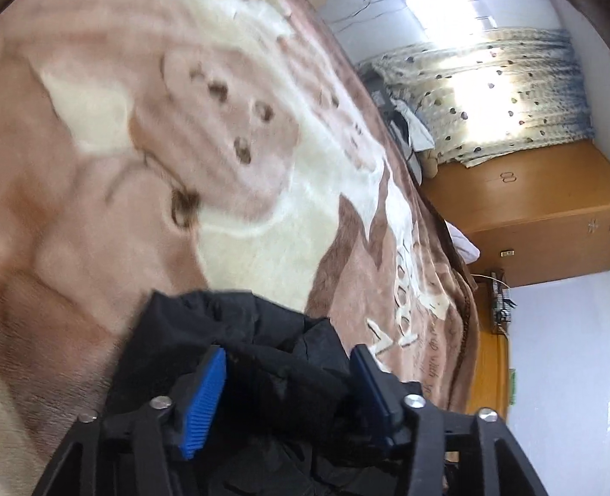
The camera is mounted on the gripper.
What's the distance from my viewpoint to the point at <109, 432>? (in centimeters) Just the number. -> 4.9
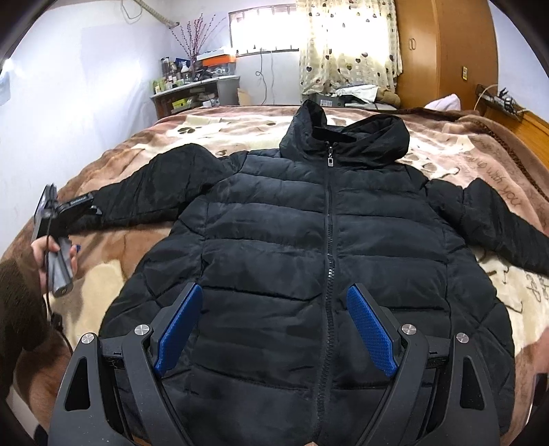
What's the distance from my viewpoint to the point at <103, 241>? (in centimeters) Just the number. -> 32.2
